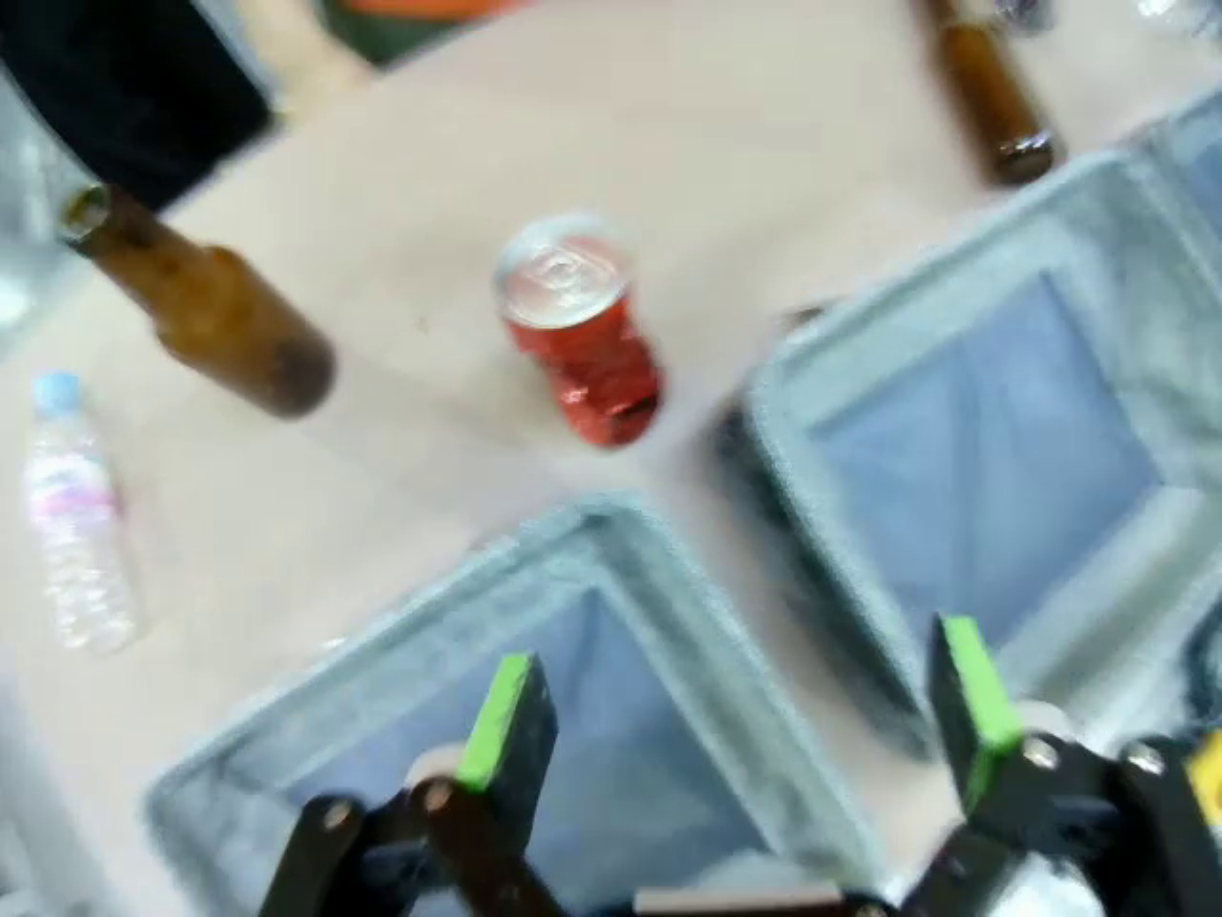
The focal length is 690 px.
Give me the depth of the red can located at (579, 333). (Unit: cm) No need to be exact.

24

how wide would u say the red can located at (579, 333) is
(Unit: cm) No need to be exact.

4

